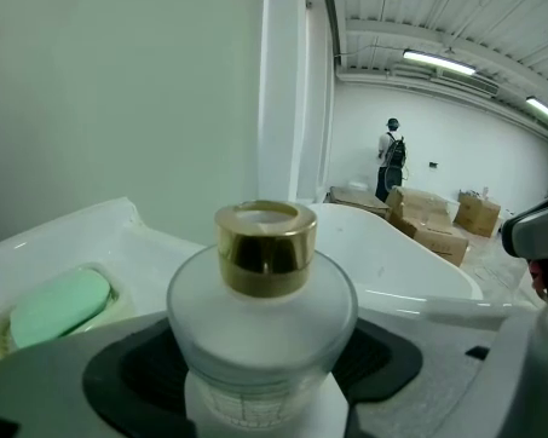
### how much behind point (115,186) is point (421,177)
(a) 2.07 meters
(b) 1.40 meters
(c) 3.08 meters
(c)

### Along the viewing direction, how far away is point (390,156)?
(a) 3.05 meters
(b) 1.46 meters
(a)

### Which is farther away in this picture, point (414,159) or point (324,211)?
(a) point (324,211)
(b) point (414,159)
(b)

